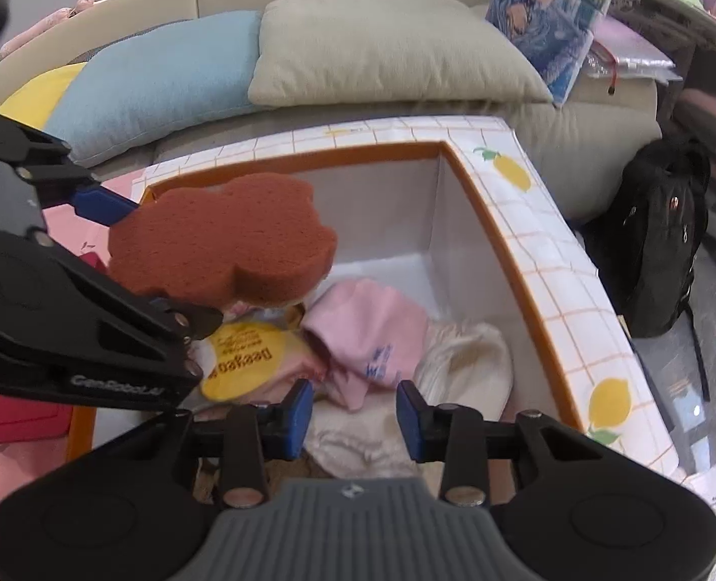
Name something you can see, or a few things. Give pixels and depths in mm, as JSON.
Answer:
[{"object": "backpack", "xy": [664, 231], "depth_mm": 525}, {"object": "crumpled fabric", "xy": [467, 362], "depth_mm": 181}, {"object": "labelled packet", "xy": [244, 362], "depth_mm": 184}, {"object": "folded cloth", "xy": [366, 327], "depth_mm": 199}, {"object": "sponge", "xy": [224, 241], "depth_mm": 171}, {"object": "open box", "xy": [537, 282], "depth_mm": 298}]

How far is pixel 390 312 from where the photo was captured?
204 mm

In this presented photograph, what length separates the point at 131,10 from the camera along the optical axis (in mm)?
758

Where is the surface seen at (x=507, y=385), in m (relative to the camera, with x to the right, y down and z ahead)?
(0.073, 0.046, 0.170)

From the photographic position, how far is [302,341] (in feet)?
0.658

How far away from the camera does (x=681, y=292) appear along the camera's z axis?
597mm

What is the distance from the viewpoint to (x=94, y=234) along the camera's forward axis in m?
0.372

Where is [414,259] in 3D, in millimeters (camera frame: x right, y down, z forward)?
(47, -26, 315)

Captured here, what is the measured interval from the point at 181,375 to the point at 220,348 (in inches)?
3.27

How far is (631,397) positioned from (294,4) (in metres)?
0.761

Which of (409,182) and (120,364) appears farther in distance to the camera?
(409,182)

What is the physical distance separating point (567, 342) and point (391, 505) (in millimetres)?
261

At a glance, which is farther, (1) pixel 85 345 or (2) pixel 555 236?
(2) pixel 555 236

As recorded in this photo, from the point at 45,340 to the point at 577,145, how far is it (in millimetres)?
749

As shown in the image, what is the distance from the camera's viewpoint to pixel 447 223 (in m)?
0.253

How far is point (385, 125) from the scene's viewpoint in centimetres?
44.8

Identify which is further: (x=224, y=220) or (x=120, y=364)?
(x=224, y=220)

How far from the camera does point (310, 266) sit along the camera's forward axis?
0.566 ft
